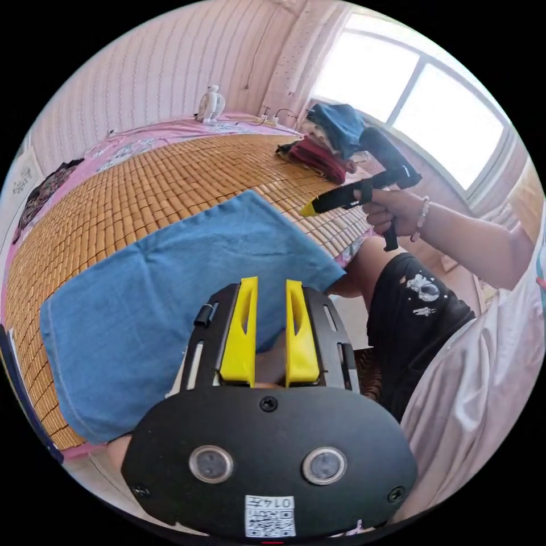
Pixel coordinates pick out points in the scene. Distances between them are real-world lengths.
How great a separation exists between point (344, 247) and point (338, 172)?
394 mm

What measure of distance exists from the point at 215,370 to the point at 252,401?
2.3cm

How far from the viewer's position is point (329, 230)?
40.5 centimetres

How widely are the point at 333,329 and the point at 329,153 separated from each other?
0.74 metres

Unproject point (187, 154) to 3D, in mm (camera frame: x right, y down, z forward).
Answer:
(-351, -499, 473)

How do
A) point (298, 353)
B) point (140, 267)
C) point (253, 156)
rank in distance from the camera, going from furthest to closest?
point (253, 156) → point (140, 267) → point (298, 353)

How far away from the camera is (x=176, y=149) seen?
1.596 feet

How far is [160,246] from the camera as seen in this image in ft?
0.81

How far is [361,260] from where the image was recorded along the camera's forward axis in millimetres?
427

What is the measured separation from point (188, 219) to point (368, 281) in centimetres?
45.8

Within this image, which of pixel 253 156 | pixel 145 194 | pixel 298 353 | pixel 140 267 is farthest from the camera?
pixel 253 156

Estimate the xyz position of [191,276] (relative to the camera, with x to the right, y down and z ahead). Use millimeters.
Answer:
(-133, -3, 236)

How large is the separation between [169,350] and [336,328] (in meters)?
0.21

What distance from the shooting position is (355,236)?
0.43 metres

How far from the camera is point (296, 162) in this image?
1.901 feet

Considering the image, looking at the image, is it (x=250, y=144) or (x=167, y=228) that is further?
(x=250, y=144)

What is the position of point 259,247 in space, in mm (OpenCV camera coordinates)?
(-29, -58, 298)

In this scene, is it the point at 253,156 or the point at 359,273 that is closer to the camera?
the point at 359,273

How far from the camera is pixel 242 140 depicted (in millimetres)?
652

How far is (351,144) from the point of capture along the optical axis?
1.493 feet

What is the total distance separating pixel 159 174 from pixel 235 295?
576 millimetres

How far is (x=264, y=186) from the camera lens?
1.416 feet

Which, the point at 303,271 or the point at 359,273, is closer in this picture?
the point at 303,271
